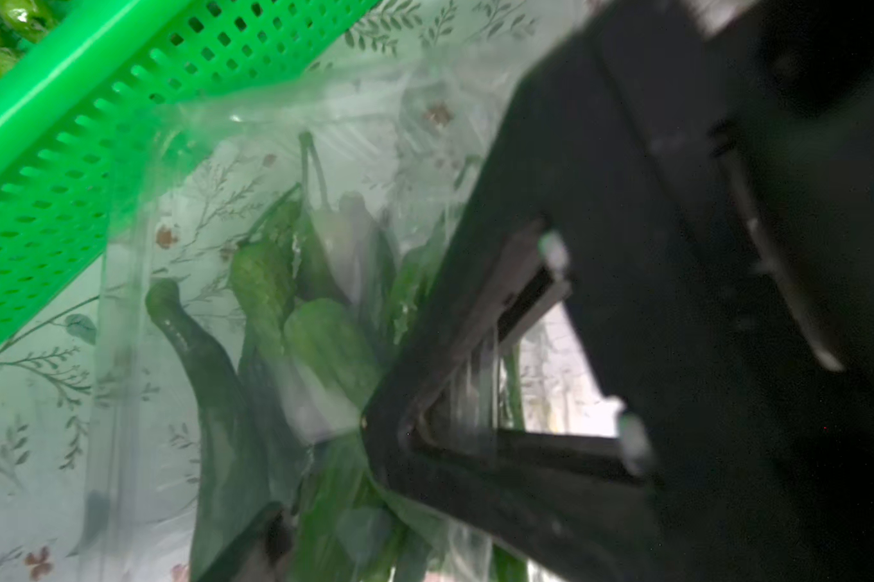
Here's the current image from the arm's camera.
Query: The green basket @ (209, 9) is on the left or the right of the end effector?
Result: left
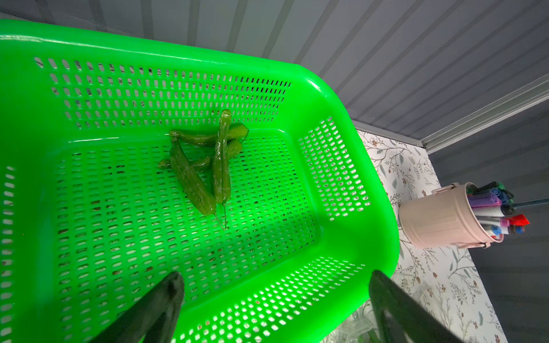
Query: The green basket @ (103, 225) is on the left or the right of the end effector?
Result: left
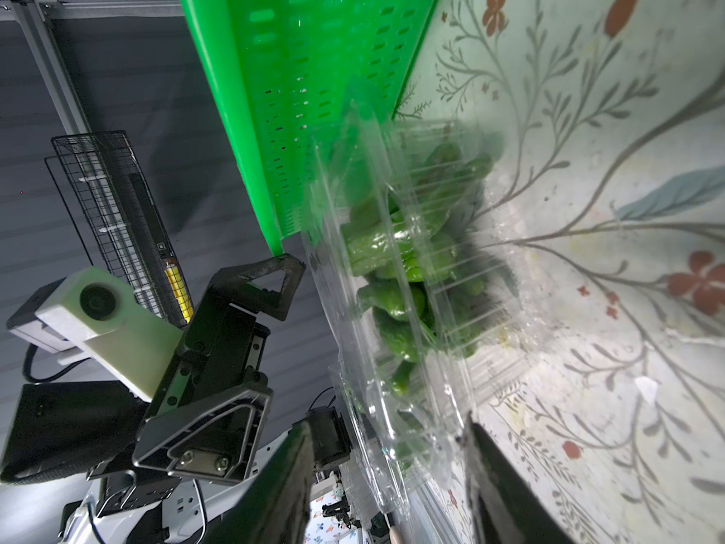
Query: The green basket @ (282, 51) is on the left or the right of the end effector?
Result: left
